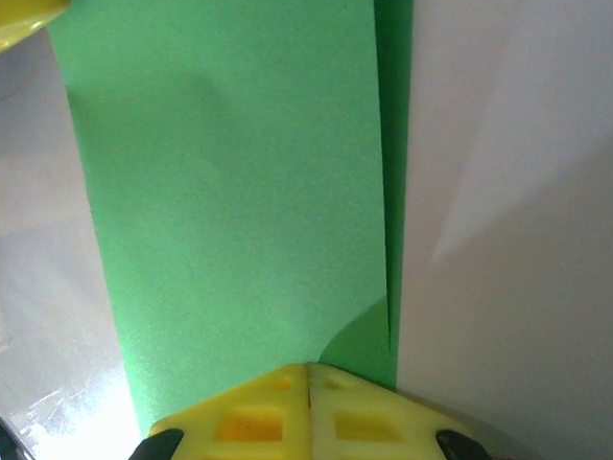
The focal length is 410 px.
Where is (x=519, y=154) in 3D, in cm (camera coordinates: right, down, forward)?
(2.9, -1.0, 5.5)

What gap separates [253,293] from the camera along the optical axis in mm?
94

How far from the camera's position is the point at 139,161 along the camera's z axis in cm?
10.6

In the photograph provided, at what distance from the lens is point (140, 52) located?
0.307 feet

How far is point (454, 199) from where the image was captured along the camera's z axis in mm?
62

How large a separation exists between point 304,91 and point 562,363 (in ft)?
0.19

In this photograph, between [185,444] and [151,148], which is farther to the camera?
[151,148]

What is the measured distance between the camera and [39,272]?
172mm

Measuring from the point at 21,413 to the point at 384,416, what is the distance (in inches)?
11.57

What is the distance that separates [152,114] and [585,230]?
9.0cm

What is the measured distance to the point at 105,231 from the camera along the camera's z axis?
0.13 m

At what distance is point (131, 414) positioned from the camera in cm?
15.7

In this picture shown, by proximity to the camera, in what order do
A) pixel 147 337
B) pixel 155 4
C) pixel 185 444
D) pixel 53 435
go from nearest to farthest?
1. pixel 185 444
2. pixel 155 4
3. pixel 147 337
4. pixel 53 435

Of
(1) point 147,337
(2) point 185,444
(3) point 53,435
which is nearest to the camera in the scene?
(2) point 185,444

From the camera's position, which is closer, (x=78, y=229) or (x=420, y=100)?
(x=420, y=100)

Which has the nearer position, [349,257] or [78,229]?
[349,257]

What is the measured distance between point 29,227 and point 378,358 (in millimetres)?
154

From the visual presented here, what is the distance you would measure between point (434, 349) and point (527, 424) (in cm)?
1.8

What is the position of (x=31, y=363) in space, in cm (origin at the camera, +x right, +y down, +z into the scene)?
(-14.8, 7.2, 21.7)

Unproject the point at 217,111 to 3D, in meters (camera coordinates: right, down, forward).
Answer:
(-0.018, -0.024, 0.085)

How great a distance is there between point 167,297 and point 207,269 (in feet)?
0.07

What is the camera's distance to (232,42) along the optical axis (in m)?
0.08

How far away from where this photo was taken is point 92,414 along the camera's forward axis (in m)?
0.18
